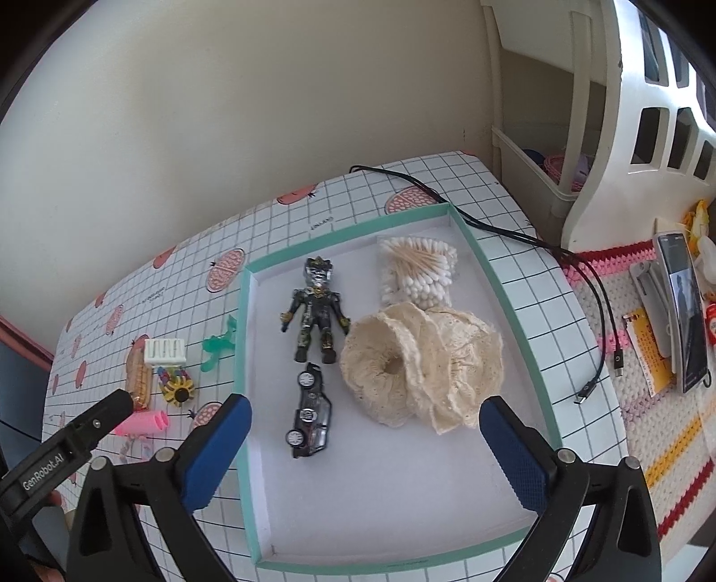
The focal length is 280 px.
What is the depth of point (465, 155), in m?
0.34
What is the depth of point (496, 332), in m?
0.18
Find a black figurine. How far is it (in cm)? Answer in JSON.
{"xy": [319, 300], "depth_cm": 23.0}
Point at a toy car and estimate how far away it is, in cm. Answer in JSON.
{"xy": [307, 437], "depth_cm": 17.5}
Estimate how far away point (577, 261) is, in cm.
20.6
